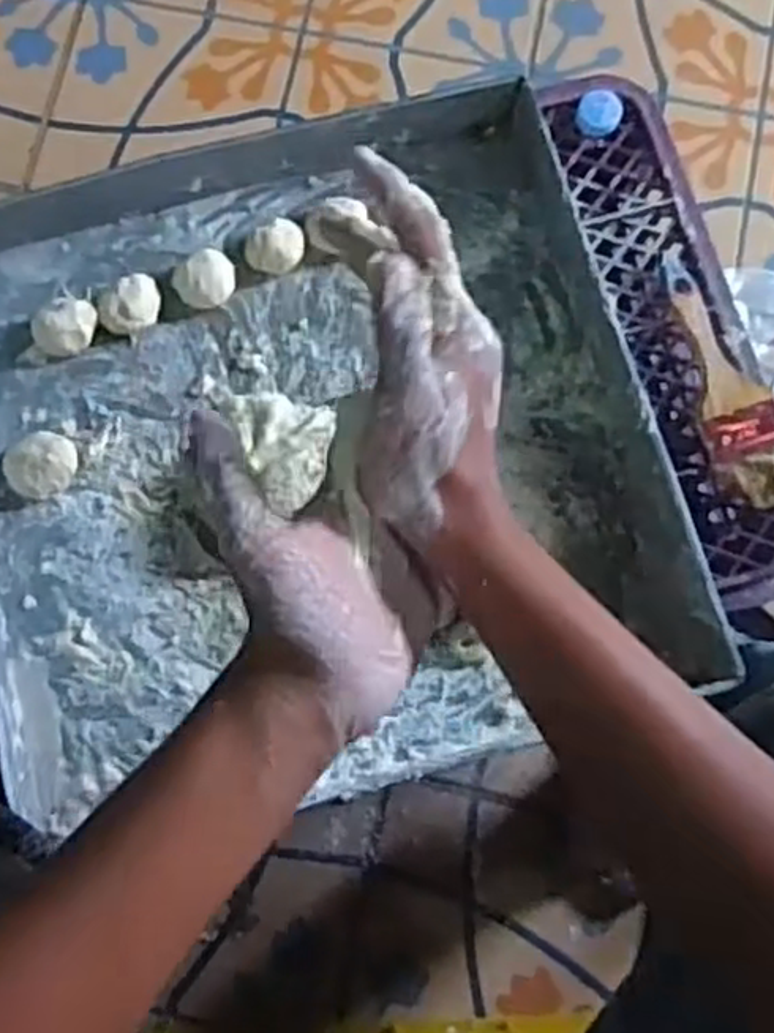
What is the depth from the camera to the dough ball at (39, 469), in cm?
70.1
